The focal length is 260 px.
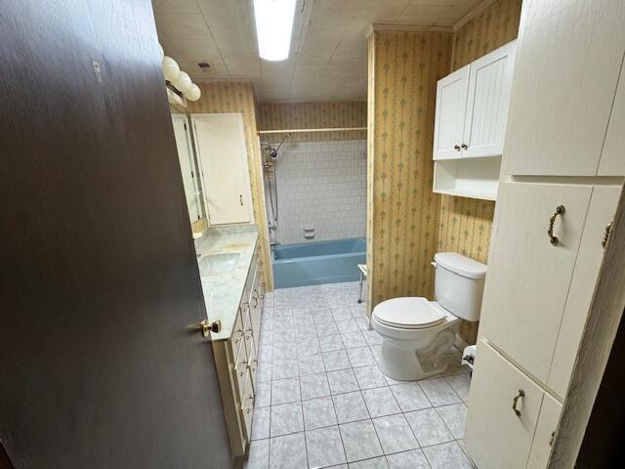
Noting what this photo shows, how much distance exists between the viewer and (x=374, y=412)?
1653 mm

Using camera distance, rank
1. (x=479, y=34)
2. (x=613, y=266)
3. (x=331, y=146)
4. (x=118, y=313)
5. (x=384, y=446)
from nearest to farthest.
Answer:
(x=613, y=266) → (x=118, y=313) → (x=384, y=446) → (x=479, y=34) → (x=331, y=146)

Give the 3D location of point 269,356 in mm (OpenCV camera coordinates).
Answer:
(-369, 1031, 2223)

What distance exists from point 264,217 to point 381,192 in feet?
4.58

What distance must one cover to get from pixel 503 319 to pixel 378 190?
4.35 feet

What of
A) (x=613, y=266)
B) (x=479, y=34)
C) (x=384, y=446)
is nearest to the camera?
(x=613, y=266)

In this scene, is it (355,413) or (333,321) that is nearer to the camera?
(355,413)

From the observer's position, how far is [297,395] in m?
1.81

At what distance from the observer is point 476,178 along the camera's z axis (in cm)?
189

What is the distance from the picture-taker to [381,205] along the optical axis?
2.19 m

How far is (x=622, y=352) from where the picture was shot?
0.34m

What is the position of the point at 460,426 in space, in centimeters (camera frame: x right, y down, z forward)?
(87, 113, 154)

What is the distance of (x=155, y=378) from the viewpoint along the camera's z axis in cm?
59

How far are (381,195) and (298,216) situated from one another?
208 centimetres

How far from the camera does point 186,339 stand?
0.78 m

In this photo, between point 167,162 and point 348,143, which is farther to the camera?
point 348,143

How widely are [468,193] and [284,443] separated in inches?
75.0

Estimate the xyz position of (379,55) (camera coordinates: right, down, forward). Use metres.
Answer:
(0.48, -1.29, 1.88)

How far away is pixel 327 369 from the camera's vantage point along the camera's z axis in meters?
2.03

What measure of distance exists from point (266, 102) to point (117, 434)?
382cm

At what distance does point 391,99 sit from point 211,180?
188 cm

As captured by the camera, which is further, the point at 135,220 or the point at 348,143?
the point at 348,143

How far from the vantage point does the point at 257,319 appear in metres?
2.27
